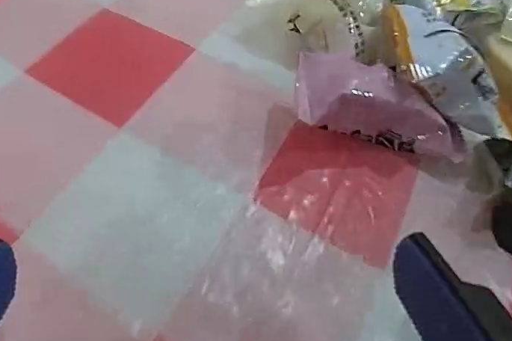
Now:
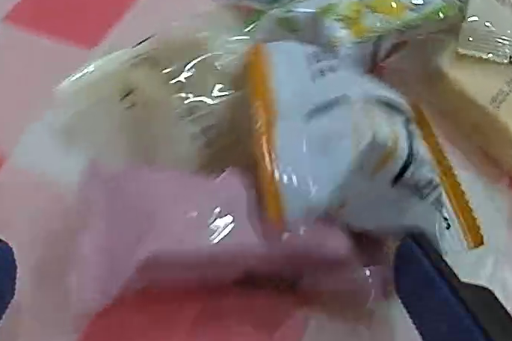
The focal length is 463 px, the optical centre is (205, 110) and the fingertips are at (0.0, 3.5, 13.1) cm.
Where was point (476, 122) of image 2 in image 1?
[509, 83]
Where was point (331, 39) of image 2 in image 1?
[430, 8]
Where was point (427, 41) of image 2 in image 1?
[481, 28]
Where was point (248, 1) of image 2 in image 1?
out of view
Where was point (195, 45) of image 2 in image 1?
out of view
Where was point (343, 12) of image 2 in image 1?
out of view
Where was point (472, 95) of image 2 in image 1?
[507, 63]
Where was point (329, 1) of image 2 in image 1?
out of view
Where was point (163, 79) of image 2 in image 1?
[336, 6]
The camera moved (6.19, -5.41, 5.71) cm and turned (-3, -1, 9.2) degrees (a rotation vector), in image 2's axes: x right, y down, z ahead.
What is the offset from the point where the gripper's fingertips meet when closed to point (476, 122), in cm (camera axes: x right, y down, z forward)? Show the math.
Same point in image 1: (509, 83)
Lens distortion: too large to triangulate
Depth ≈ 14.0 cm
Right of the camera ≈ 9.3 cm
Down from the camera ≈ 0.4 cm
Offset = (right, down, depth) − fingertips = (9.3, 0.4, 14.0) − (0.0, 3.5, 13.1) = (9.3, -3.1, 0.9) cm
Between the fingers? no
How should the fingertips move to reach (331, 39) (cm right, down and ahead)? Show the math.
Same point in image 1: (430, 8)
Lens distortion: too large to triangulate
Depth ≈ 13.8 cm
Right of the camera ≈ 3.9 cm
Down from the camera ≈ -2.2 cm
Offset = (right, down, depth) − fingertips = (3.9, -2.2, 13.8) − (0.0, 3.5, 13.1) = (3.9, -5.7, 0.7) cm
Between the fingers? no
